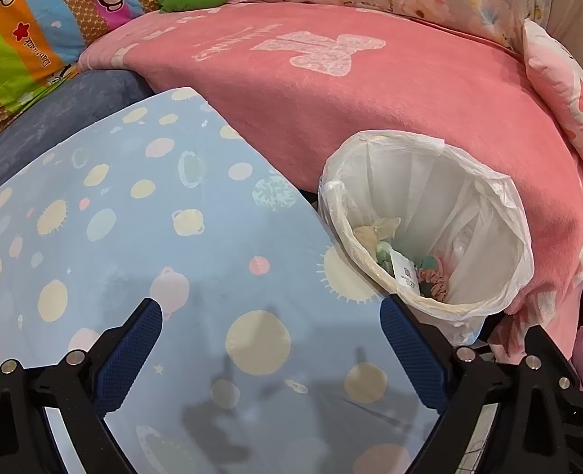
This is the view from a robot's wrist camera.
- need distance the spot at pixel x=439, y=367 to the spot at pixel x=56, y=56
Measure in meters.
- The spot at pixel x=439, y=367 and the spot at pixel x=56, y=56 are 1.217 m apart.
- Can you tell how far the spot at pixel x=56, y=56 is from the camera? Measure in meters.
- The spot at pixel x=56, y=56 sits 0.557 m from the camera.
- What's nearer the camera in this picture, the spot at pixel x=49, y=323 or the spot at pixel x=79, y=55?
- Comparing the spot at pixel x=49, y=323 and the spot at pixel x=79, y=55, the smaller distance from the camera belongs to the spot at pixel x=49, y=323.
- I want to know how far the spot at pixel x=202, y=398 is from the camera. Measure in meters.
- In camera coordinates, the spot at pixel x=202, y=398 has a depth of 0.186 m.
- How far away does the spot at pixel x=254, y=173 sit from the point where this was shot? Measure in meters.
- The depth of the spot at pixel x=254, y=173 is 0.317 m.
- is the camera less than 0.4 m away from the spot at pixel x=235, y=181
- yep
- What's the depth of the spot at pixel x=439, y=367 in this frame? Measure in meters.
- Along the camera's viewing axis, the spot at pixel x=439, y=367 is 0.069 m out.
